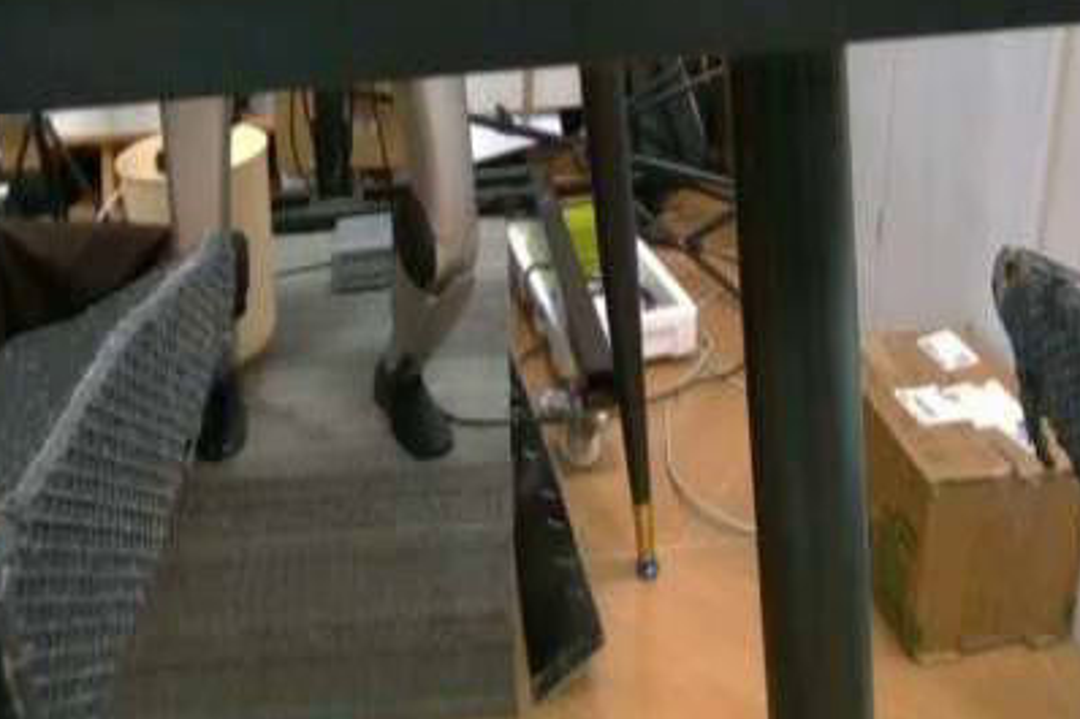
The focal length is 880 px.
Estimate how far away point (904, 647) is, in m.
1.107
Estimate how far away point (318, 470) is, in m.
1.262
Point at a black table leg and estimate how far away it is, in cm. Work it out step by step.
Location: (801, 438)
Edges: (753, 446), (862, 441)
Span in the image = sqrt((862 - 753)^2 + (446 - 441)^2) = 109 px
Actual span: about 4.8 cm
Distance = focal length * actual span / span in the image = 880 * 4.8 / 109 = 38.8 cm
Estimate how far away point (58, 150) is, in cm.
232.3
